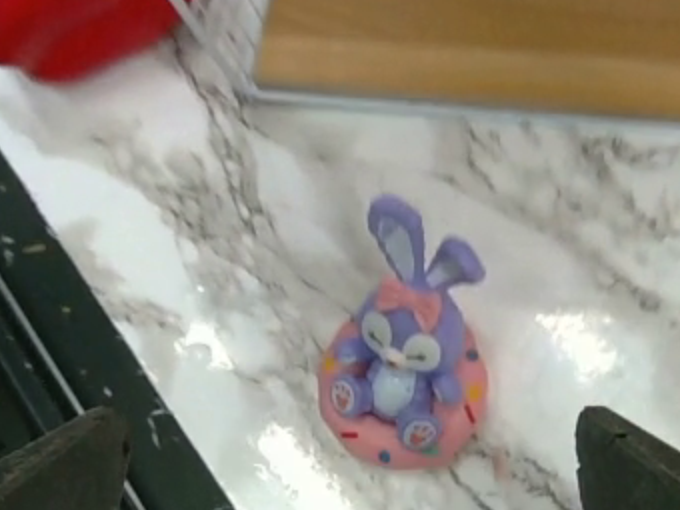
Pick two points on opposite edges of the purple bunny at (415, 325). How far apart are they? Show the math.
Real span: about 3.6 cm
Edges: (357, 312), (464, 337)
Span in pixels = sqrt((464 - 357)^2 + (337 - 312)^2) = 110 px
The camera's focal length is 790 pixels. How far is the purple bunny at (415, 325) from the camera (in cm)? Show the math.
Depth = focal length * real span / span in pixels = 790 * 3.6 / 110 = 25.9 cm
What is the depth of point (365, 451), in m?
0.282
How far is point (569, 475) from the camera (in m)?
0.282
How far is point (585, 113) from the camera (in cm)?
29.9
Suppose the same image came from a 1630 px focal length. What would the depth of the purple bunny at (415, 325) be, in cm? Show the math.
Depth = focal length * real span / span in pixels = 1630 * 3.6 / 110 = 53.3 cm
